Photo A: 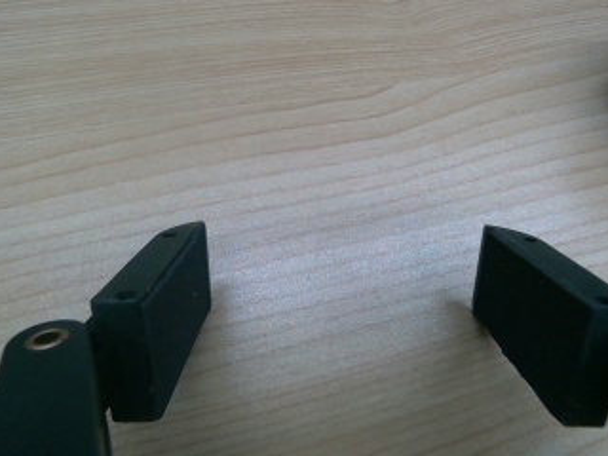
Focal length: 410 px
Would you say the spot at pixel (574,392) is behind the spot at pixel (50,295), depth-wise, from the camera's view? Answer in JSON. {"value": false}
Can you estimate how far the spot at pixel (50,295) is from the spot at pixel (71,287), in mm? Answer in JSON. {"value_mm": 5}
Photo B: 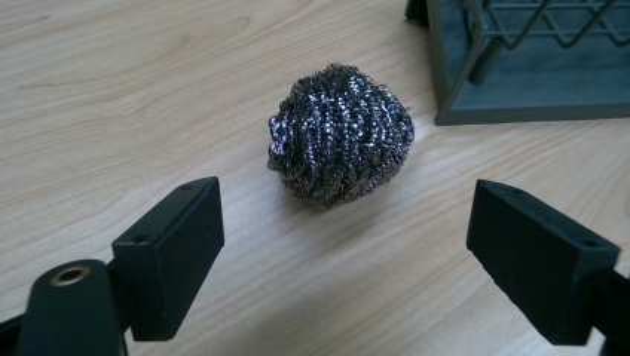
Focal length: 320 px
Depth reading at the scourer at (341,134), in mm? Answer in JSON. {"value_mm": 123}
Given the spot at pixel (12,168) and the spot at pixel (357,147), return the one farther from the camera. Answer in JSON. {"value": "spot at pixel (12,168)"}
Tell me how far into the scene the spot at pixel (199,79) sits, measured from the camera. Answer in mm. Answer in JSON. {"value_mm": 193}
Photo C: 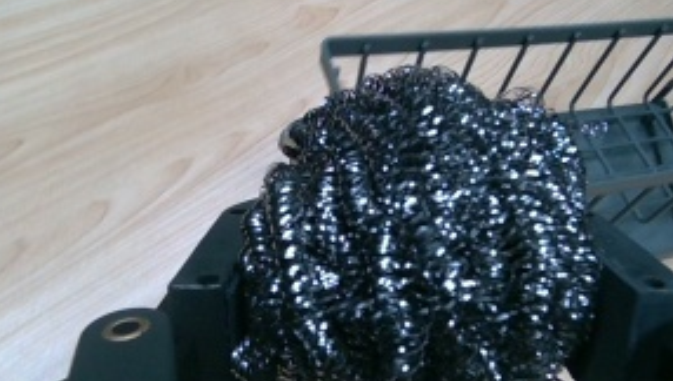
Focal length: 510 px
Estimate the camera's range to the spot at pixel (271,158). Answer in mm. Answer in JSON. {"value_mm": 305}
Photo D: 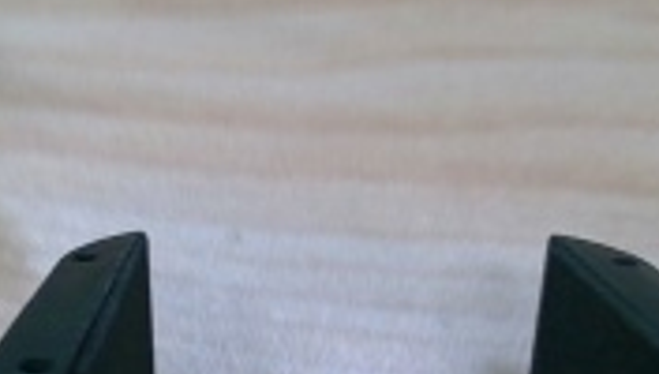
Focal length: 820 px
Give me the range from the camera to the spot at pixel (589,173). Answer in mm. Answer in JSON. {"value_mm": 131}
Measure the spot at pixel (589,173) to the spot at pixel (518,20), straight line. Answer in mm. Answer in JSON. {"value_mm": 35}
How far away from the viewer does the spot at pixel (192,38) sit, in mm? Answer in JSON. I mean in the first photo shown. {"value_mm": 158}
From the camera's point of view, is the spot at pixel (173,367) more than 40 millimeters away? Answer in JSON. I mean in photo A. {"value": true}
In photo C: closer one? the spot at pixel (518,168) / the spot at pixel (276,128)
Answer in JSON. {"value": "spot at pixel (518,168)"}
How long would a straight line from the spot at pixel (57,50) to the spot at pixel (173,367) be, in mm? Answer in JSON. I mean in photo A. {"value_mm": 140}
